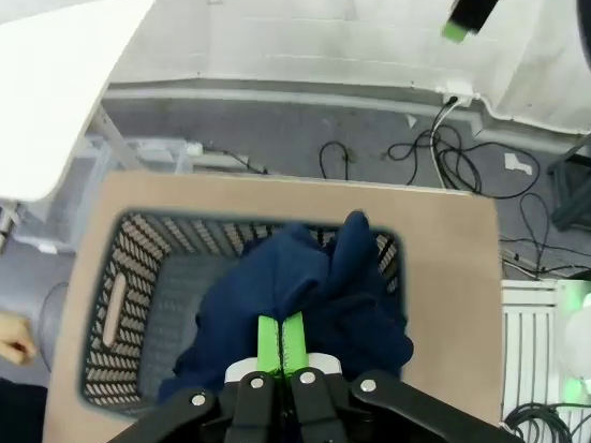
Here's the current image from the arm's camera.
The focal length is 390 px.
Query: What's the distance from my viewpoint to the spot at pixel (360, 10)? Measure in m. Just the number.
Result: 1.27
Query: What's the distance from my viewpoint to the basket at (120, 313)? Measure in m. Just the number.
Result: 0.40
Query: What's the distance from my viewpoint to the spot at pixel (416, 117)? Measure in m. Just the number.
Result: 1.62
Query: What's the distance from my viewpoint to the spot at pixel (427, 16)? Measure in m. Just the number.
Result: 1.24
Query: What's the distance from my viewpoint to the spot at pixel (34, 250)? Measure in m. Just the number.
Result: 1.49
